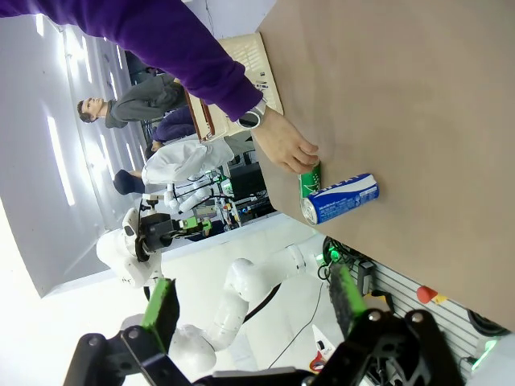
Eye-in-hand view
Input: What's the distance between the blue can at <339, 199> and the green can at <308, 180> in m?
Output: approx 0.209 m
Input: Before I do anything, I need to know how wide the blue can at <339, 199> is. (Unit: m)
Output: Probably around 0.049 m.
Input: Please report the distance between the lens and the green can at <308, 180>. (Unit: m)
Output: The depth is 0.664 m.
